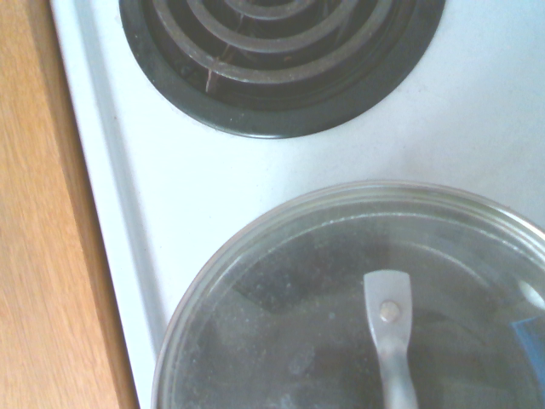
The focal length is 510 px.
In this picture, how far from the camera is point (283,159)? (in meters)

Somewhere near 0.29 m.

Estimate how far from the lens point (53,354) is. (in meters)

About 0.29 m from the camera.

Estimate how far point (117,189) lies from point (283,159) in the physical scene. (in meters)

That's roughly 0.10 m.

